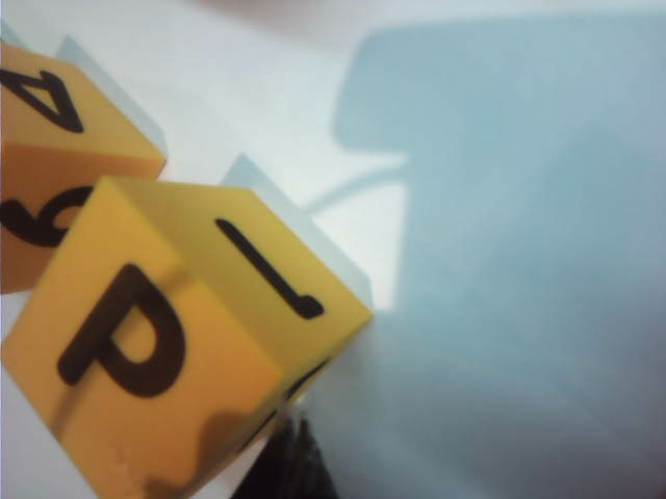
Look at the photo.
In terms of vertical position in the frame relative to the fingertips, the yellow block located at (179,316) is further up.
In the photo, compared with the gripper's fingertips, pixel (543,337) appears higher.
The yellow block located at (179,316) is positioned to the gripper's left.
